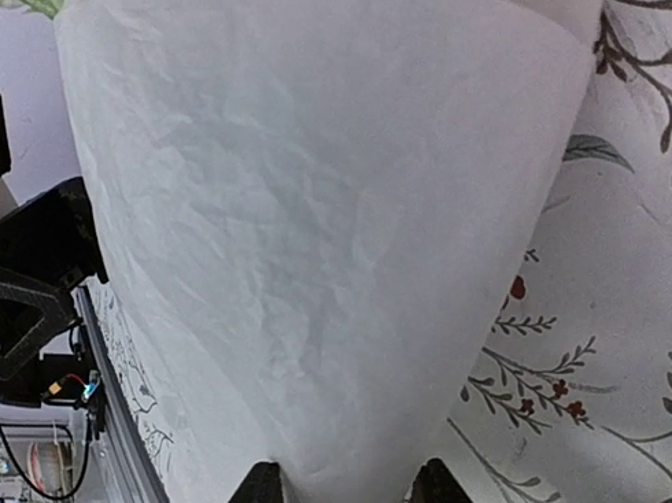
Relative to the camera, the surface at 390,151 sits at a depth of 63mm.
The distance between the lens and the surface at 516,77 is 59mm.
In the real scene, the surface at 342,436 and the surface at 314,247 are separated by 34mm, point to point.
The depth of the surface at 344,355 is 73mm.
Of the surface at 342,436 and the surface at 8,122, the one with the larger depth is the surface at 8,122.
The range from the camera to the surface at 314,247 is 69mm.
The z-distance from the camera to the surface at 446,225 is 65mm.
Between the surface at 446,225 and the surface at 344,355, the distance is 26mm.
